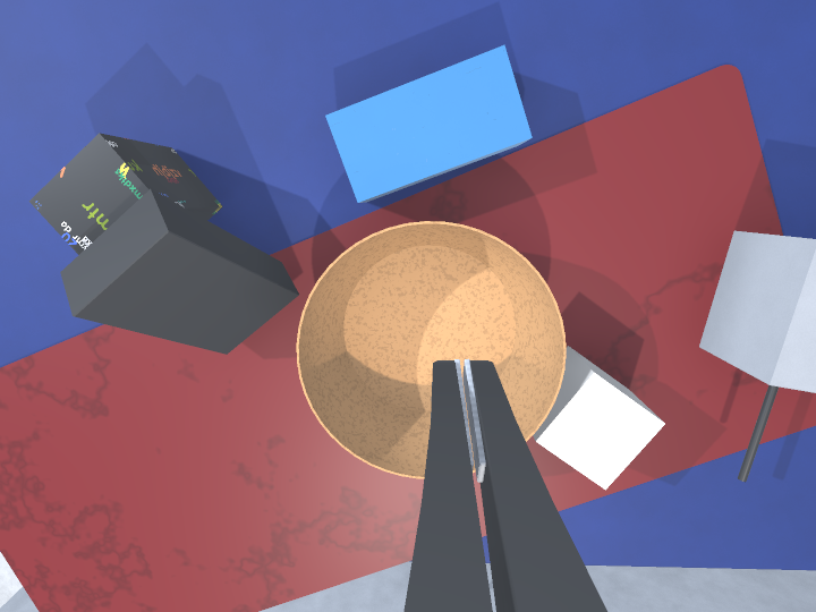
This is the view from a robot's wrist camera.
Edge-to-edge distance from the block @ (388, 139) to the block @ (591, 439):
0.126 m
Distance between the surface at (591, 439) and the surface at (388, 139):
0.195 m
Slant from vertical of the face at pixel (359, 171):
90°
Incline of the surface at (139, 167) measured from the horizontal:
90°
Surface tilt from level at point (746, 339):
90°
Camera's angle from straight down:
12°
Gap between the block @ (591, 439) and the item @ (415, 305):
0.009 m
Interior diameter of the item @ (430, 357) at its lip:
0.137 m
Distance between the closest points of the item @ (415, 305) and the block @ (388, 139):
0.020 m
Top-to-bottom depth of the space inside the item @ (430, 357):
0.052 m
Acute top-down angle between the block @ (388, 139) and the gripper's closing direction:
19°
